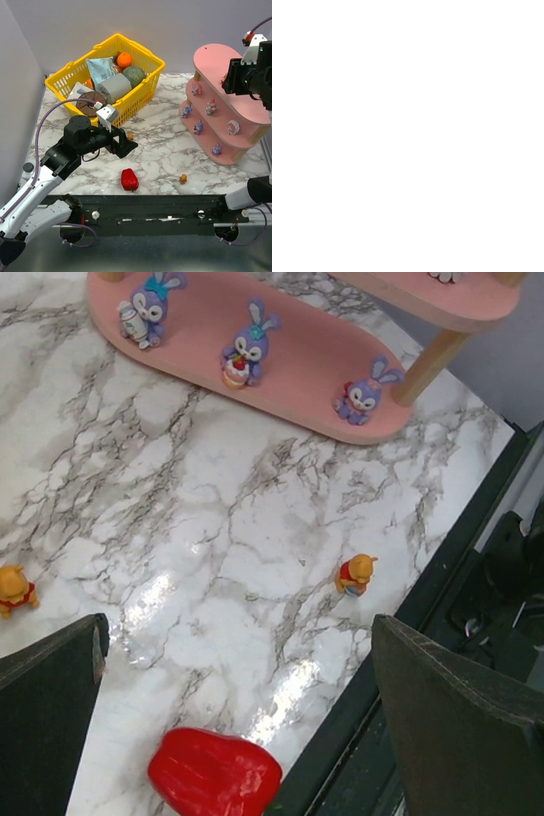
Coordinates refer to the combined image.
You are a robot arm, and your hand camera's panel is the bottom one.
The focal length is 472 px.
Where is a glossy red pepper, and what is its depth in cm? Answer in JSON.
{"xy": [215, 782], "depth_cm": 32.3}
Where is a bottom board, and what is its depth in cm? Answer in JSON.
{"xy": [290, 386], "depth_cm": 52.8}
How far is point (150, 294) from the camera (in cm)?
43.9
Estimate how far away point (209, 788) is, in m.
0.321
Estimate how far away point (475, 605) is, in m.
0.522
